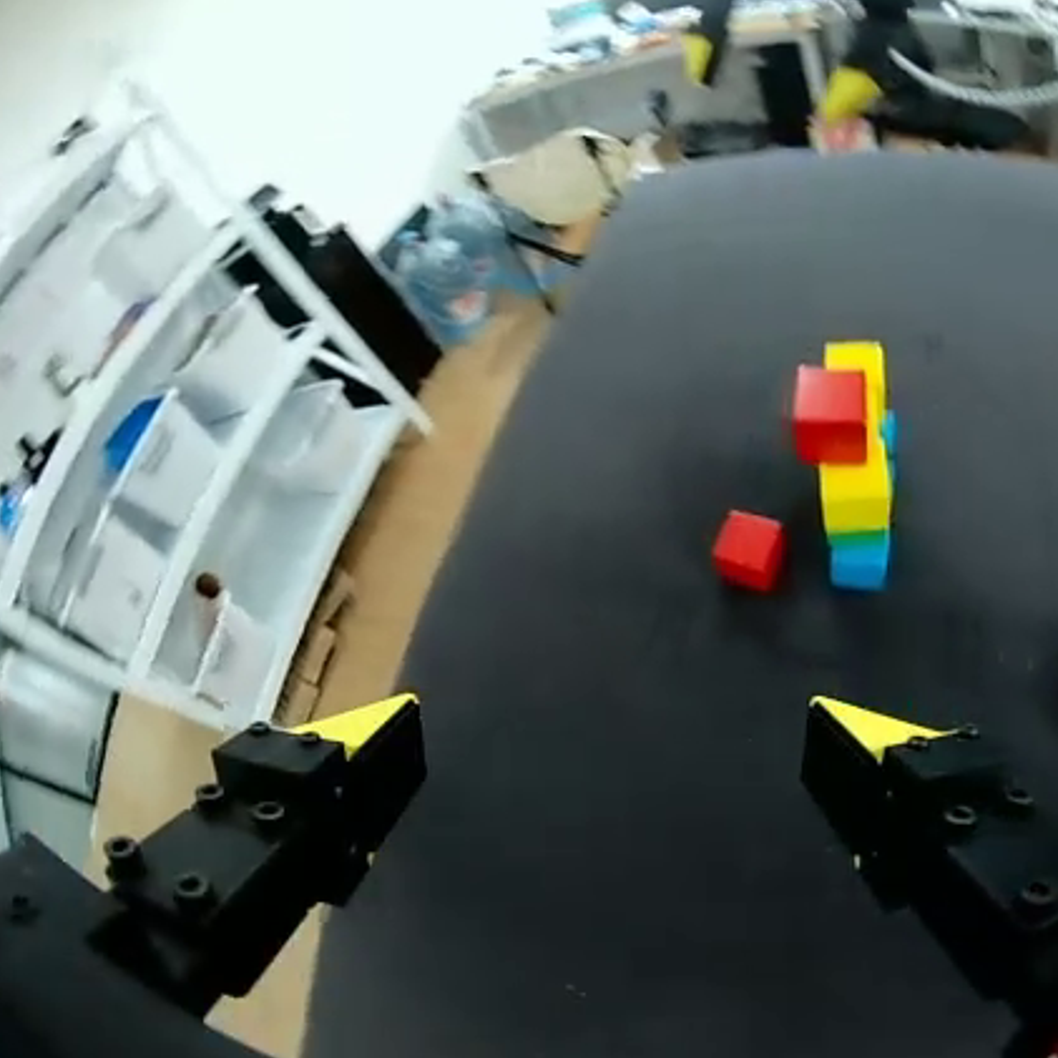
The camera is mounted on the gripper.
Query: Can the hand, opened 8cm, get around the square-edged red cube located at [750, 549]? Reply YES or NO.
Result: YES.
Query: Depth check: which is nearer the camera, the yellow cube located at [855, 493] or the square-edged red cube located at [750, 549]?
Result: The yellow cube.
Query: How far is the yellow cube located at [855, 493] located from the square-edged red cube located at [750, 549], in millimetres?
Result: 79mm.
